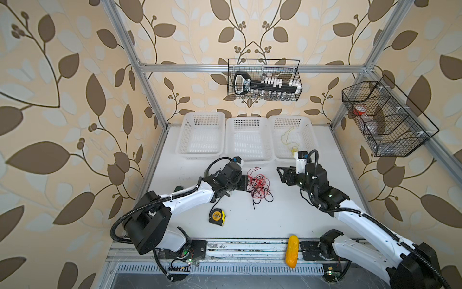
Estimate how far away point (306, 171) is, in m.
0.609
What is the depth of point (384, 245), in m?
0.442
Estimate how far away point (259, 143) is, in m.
1.126
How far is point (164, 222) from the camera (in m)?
0.430
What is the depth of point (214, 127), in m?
1.196
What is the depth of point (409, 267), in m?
0.387
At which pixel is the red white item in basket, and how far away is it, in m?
(360, 110), 0.819 m
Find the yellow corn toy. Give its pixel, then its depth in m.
(291, 254), 0.707 m
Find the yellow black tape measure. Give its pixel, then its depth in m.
(217, 216), 0.816 m
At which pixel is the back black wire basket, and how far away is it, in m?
(262, 80), 0.831 m
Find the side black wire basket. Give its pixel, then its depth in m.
(392, 126), 0.737 m
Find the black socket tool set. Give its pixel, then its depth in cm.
(272, 88), 83.7 cm
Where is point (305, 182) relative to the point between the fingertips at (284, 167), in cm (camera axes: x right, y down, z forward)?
3.3, 3.1, -17.0
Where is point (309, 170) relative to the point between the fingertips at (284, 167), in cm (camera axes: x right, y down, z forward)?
3.6, -1.6, -20.3
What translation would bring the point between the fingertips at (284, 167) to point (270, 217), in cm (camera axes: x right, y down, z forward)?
-5.4, 24.0, 3.3
